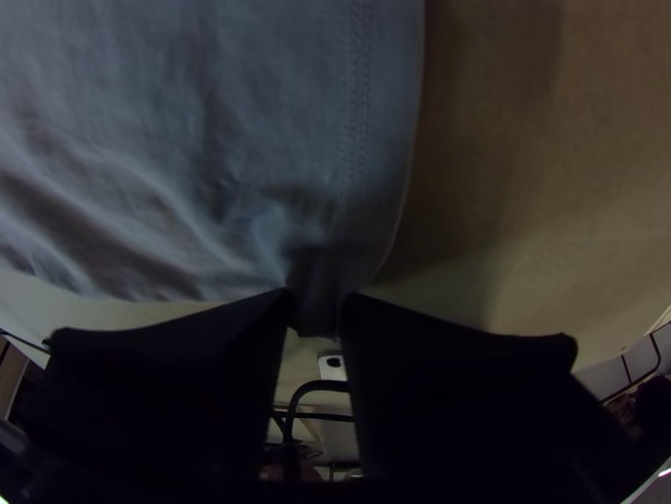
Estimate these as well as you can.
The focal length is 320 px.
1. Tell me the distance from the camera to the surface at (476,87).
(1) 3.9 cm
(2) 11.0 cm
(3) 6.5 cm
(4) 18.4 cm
(3) 6.5 cm
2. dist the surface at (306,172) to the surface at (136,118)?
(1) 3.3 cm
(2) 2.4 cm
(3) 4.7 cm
(3) 4.7 cm
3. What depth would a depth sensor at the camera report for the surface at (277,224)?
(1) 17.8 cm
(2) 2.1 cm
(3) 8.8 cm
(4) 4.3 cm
(3) 8.8 cm
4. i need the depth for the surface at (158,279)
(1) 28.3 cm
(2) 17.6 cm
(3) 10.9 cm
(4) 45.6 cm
(3) 10.9 cm
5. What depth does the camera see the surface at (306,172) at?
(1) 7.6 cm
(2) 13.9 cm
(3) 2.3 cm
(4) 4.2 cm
(1) 7.6 cm
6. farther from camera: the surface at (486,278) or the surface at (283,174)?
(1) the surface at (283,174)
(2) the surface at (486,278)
(2) the surface at (486,278)
